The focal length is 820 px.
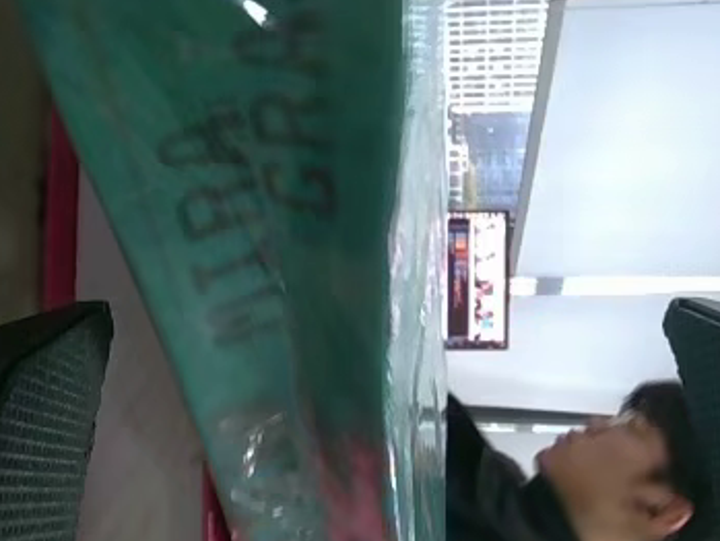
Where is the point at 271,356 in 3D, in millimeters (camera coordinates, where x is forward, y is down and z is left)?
(86, 9, 9)

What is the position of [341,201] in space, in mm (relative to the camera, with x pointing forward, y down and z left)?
(74, -6, 2)

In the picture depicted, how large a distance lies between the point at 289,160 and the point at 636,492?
0.985m

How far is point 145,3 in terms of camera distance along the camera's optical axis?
0.064 metres

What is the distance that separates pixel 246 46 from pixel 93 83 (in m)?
0.014

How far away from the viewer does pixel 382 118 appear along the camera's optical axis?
0.226 feet

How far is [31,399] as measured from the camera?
76 millimetres

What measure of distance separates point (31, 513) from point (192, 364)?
2.1cm

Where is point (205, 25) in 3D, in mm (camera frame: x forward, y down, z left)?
(64, -20, 12)

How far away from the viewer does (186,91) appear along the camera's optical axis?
6.7 centimetres

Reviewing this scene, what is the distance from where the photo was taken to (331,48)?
6.6 centimetres

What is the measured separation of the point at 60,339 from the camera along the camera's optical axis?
0.085 meters

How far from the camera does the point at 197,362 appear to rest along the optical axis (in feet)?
0.282

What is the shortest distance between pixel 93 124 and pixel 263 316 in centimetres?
2.5

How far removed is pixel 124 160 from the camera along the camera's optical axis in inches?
2.78

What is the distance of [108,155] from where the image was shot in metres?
0.071

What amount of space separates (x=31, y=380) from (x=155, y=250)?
17 mm
